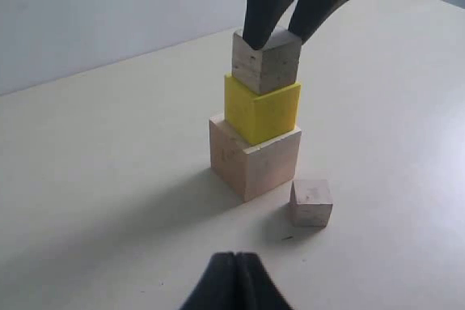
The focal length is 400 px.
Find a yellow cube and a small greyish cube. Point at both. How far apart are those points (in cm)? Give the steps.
Yellow cube: pixel (262, 117), depth ≈ 42.1 cm
Small greyish cube: pixel (267, 69), depth ≈ 38.7 cm
Offset across the image ≈ 4.2 cm
Depth offset = 42.1 - 38.7 = 3.4 cm
Total distance = sqrt(offset across the image^2 + depth offset^2) = sqrt(4.2^2 + 3.4^2) = 5.4 cm
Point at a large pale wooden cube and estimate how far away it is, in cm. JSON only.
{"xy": [253, 170], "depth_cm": 45.6}
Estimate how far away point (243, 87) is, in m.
0.415
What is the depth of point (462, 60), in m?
0.753
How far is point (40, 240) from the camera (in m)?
0.444
